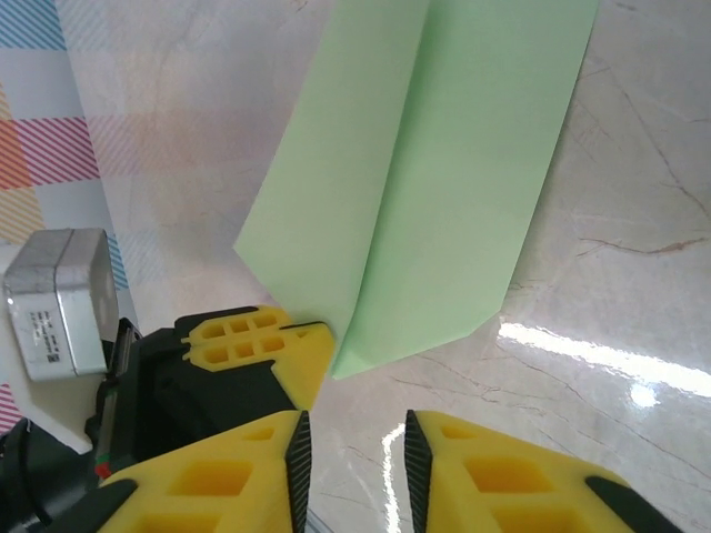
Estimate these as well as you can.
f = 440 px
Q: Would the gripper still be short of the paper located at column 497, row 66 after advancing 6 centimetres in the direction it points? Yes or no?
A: yes
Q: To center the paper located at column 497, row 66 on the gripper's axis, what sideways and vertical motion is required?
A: Go 44 millimetres right and 69 millimetres up.
